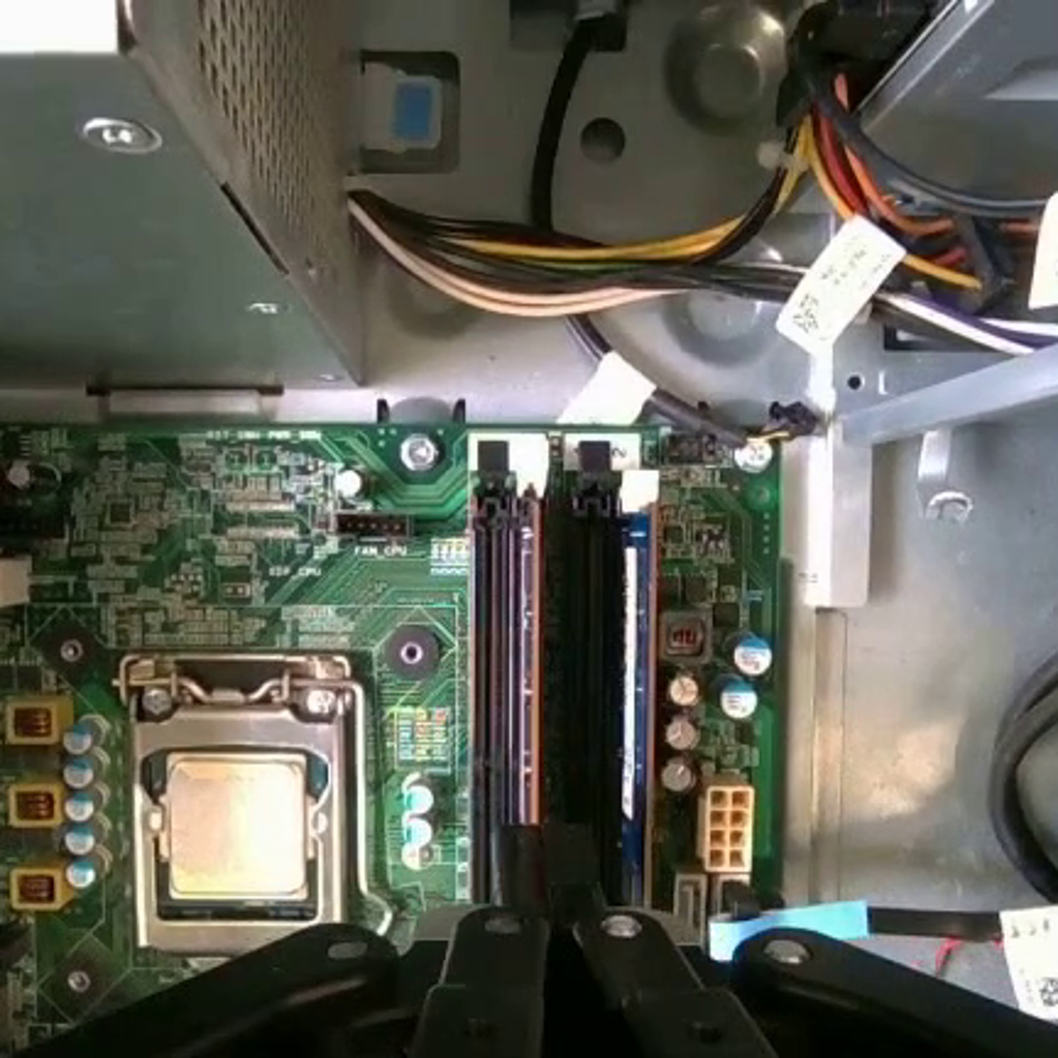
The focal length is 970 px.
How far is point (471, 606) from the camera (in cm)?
20.7
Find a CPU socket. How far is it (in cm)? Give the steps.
Position in the image: (251, 745)
Endpoints: (136, 809), (365, 791)
Span in the image = sqrt((365 - 136)^2 + (809 - 791)^2) = 230 px
Actual span: about 5.0 cm
Depth = focal length * actual span / span in the image = 970 * 5.0 / 230 = 21.1 cm
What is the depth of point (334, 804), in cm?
20.9
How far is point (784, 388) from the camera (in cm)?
21.8
